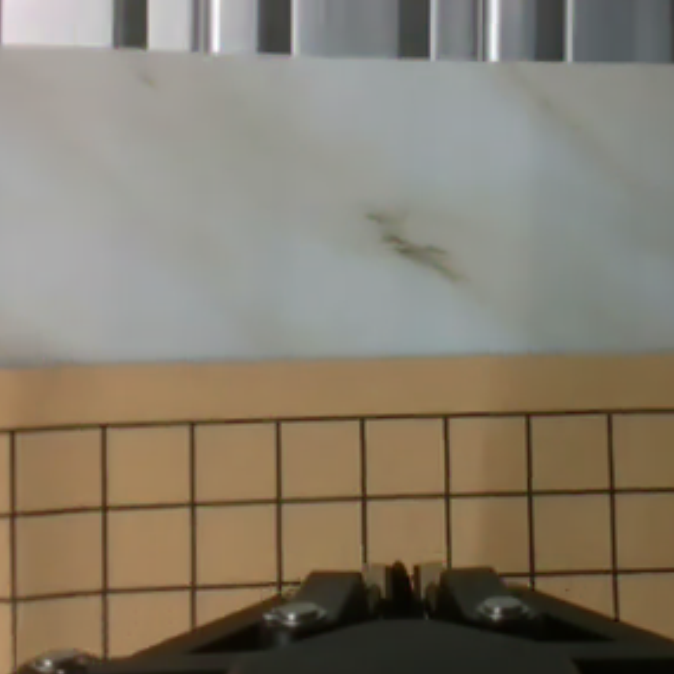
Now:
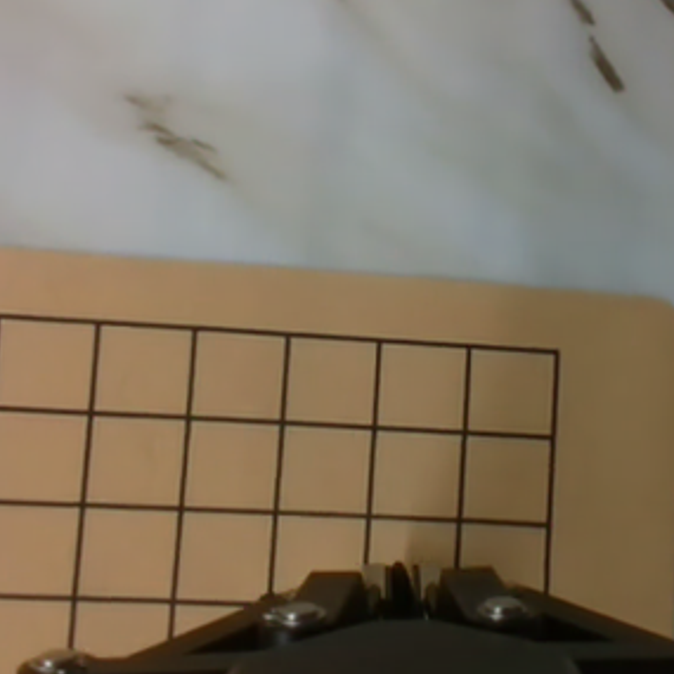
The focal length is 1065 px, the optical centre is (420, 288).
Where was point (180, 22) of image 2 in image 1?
[407, 142]
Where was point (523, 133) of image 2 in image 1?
out of view
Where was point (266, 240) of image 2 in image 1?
[499, 330]
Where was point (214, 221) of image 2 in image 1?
[452, 318]
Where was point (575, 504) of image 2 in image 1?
out of view
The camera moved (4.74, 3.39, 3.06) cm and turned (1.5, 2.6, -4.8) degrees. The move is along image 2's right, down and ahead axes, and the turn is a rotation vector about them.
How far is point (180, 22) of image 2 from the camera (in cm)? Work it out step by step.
In image 1: (407, 142)
Lens distortion: small
Corrected for the turn = (407, 142) rotated by (-1.5, -2.6, 4.8) degrees = (370, 168)
Disparity in x = 370 - 180 = 190 px
Pixels from centre = 370 - 420 = -50 px
Depth = (focal length * move right - pixels from centre * move ahead) / disparity = (1065 * 4.74 - (-50) * 3.06) / 190 = (5048.1 - (-153)) / 190 = 5201.1 / 190 = 27.4 cm
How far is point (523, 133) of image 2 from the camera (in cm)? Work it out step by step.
In image 1: out of view, so can't triangulate
Depth: about 28.7 cm
